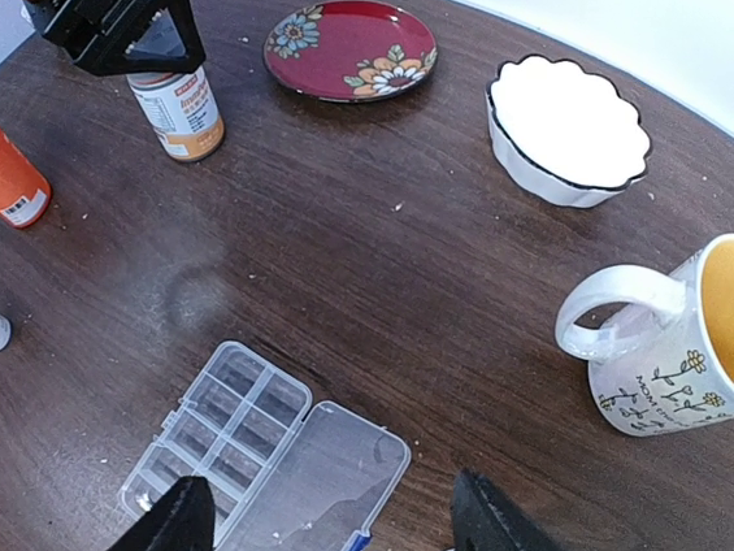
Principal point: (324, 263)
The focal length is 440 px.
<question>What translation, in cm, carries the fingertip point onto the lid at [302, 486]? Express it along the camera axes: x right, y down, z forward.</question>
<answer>(-1.5, 7.6, 14.2)</answer>
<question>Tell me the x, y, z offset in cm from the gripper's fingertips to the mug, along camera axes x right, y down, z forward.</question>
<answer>(16.0, -0.9, 7.4)</answer>
